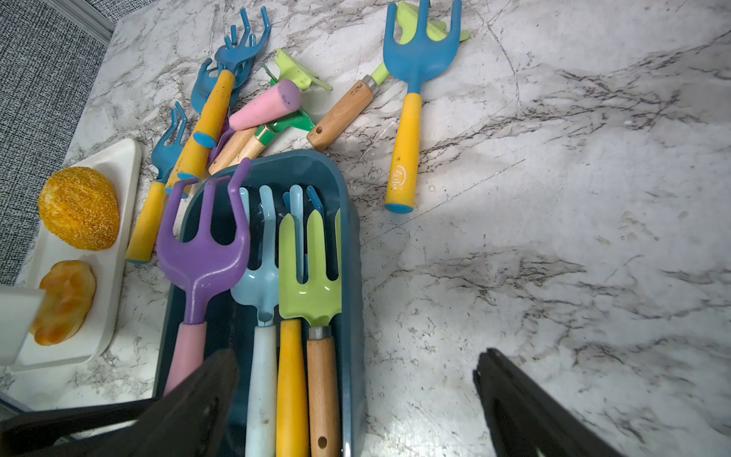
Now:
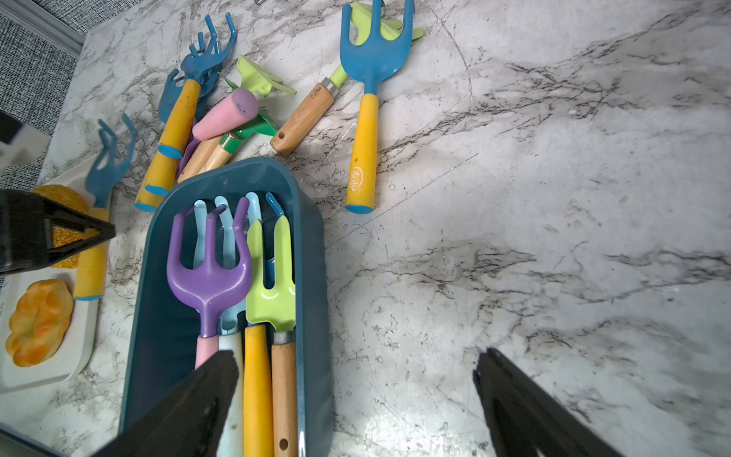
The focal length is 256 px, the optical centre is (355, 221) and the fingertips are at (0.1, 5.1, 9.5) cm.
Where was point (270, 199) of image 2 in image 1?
[311, 192]
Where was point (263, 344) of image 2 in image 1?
[298, 338]
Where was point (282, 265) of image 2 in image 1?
[316, 260]
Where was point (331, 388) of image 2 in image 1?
[364, 388]
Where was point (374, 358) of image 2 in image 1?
[409, 361]
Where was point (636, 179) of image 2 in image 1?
[697, 194]
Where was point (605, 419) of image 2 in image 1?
[660, 440]
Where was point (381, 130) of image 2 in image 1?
[422, 131]
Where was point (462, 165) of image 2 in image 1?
[508, 170]
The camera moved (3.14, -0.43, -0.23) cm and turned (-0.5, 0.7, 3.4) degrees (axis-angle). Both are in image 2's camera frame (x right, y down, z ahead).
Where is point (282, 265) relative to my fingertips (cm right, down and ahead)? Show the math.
Same point in image 1: (316, 260)
Lens distortion: small
Without the rotation = (316, 260) rotated by (0.5, -0.7, -3.4) degrees = (315, 260)
Shift in x = 315 - 282 = 33 px
Pixels from centre = 315 - 355 = -40 px
Depth = (focal length * move right - pixels from centre * move ahead) / shift = (256 * 3.14 - (-40) * (-0.23)) / 33 = (803.84 - 9.2) / 33 = 794.64 / 33 = 24.1 cm
Right of the camera: about -6.9 cm
Down from the camera: about 3.8 cm
From the fingertips = (right, down, depth) - fingertips = (-6.9, 3.8, 24.1) - (0.1, 5.1, 9.5) = (-7.0, -1.3, 14.6) cm
Would closing now pinch that exact spot? no
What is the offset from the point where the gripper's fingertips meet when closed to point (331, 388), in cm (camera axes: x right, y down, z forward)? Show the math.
Same point in image 1: (364, 388)
Lens distortion: small
Without the rotation = (364, 388) rotated by (0.5, -0.7, -3.4) degrees = (371, 384)
Shift in x = 371 - 331 = 40 px
Pixels from centre = 371 - 355 = 16 px
Depth = (focal length * move right - pixels from centre * move ahead) / shift = (256 * 3.14 - 16 * (-0.23)) / 40 = (803.84 - (-3.68)) / 40 = 807.52 / 40 = 20.2 cm
Right of the camera: about -1.9 cm
Down from the camera: about 12.3 cm
From the fingertips = (right, down, depth) - fingertips = (-1.9, 12.3, 20.2) - (0.1, 5.1, 9.5) = (-2.0, 7.2, 10.7) cm
Would closing now pinch that exact spot? no
